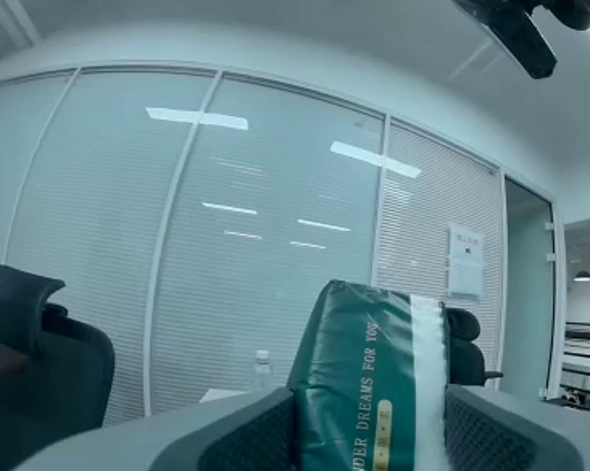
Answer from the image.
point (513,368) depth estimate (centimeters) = 133.8
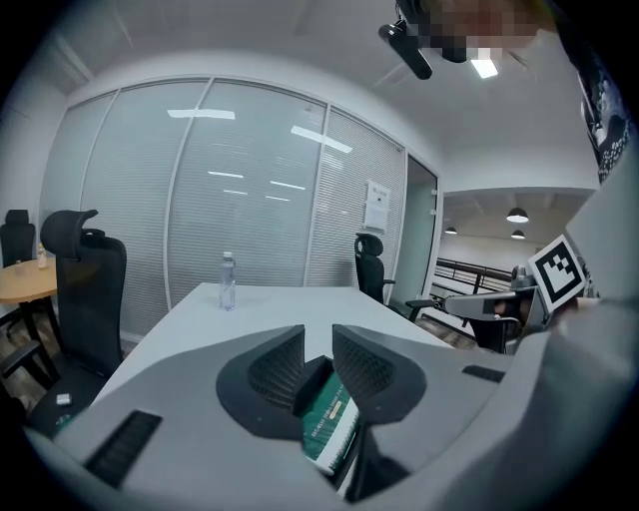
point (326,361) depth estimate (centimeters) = 26.7
